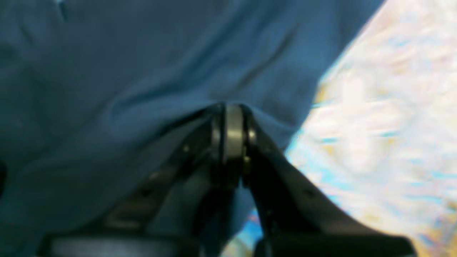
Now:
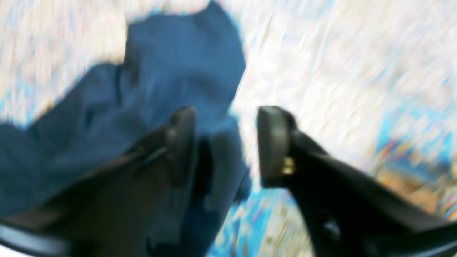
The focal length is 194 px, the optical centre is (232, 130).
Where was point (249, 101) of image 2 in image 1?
[363, 49]
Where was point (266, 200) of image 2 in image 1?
[359, 187]
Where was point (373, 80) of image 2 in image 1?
out of view
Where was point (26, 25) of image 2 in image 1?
out of view
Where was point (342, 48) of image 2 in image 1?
out of view
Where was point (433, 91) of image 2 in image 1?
out of view
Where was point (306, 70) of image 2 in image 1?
[453, 28]
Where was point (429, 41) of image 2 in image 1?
out of view
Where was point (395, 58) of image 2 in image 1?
out of view
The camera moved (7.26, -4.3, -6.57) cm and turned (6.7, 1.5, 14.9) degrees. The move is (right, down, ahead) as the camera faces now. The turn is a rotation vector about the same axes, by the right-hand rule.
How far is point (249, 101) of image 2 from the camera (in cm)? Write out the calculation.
Same point in image 1: (363, 49)
Lens distortion: small
Without the rotation = (363, 49) rotated by (-6.7, -1.5, -14.9) degrees = (329, 47)
Shift in x = 329 - 249 = 80 px
Pixels from centre = 329 - 232 = 97 px
Depth = (focal length · move right - pixels from centre · move ahead) / shift = (194 · 7.26 - 97 · (-6.57)) / 80 = (1408.44 - (-637.29)) / 80 = 2045.73 / 80 = 25.6 cm
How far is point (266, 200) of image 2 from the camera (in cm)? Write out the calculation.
Same point in image 1: (359, 187)
Lens distortion: small
Without the rotation = (359, 187) rotated by (-6.7, -1.5, -14.9) degrees = (369, 176)
Shift in x = 369 - 266 = 103 px
Pixels from centre = 369 - 232 = 137 px
Depth = (focal length · move right - pixels from centre · move ahead) / shift = (194 · 7.26 - 137 · (-6.57)) / 103 = (1408.44 - (-900.09)) / 103 = 2308.53 / 103 = 22.4 cm
